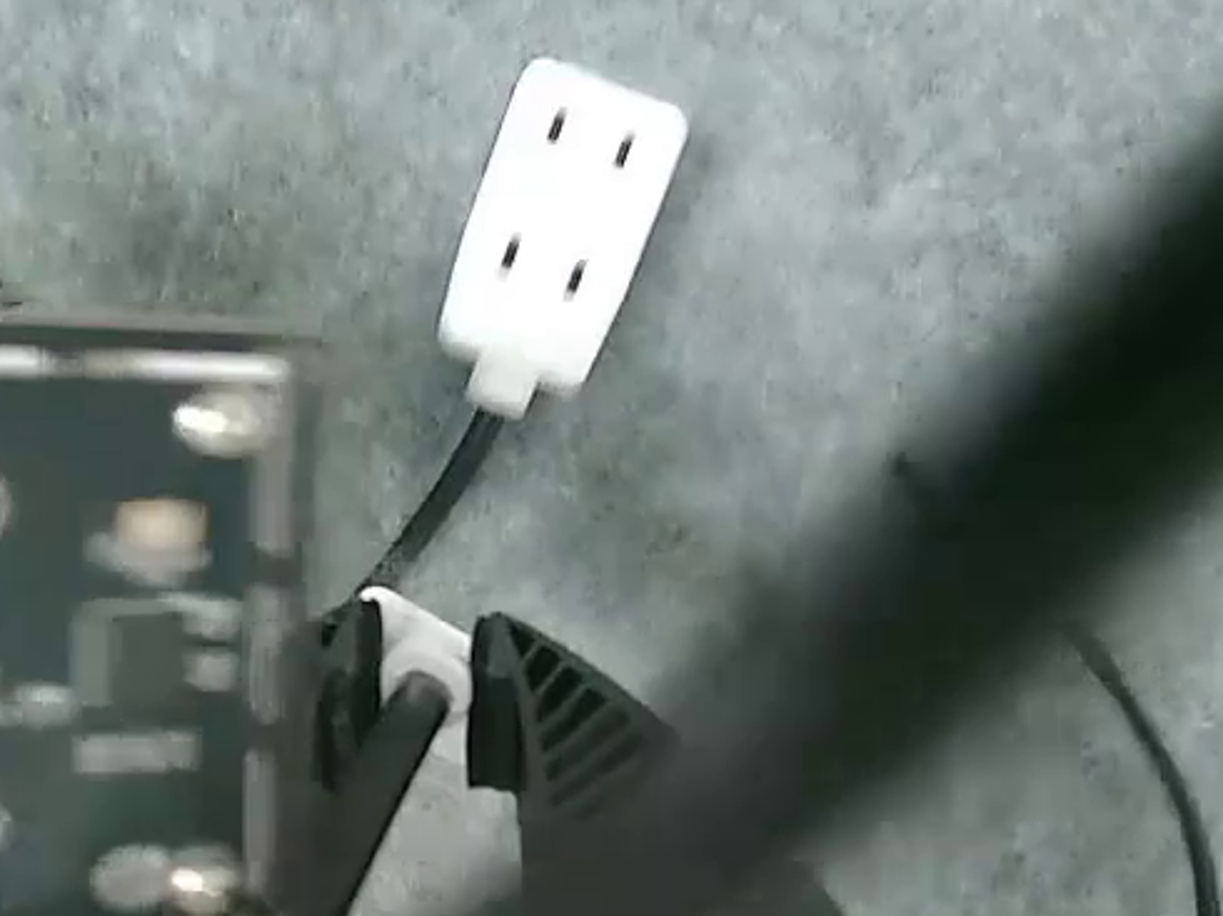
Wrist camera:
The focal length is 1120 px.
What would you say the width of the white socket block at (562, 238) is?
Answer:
It measures about 0.030 m.
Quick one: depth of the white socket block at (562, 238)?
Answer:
Around 0.190 m.
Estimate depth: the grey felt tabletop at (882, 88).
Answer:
0.211 m or so.
